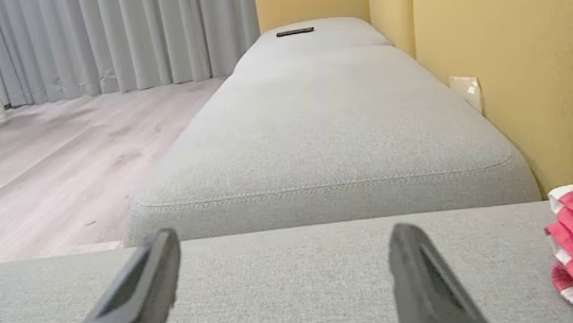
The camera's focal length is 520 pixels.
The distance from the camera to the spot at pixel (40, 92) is 3.965 meters.
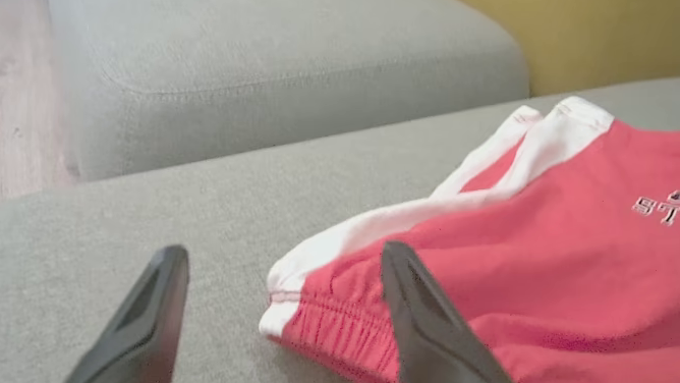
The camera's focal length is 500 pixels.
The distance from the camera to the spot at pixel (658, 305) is 0.181 meters.
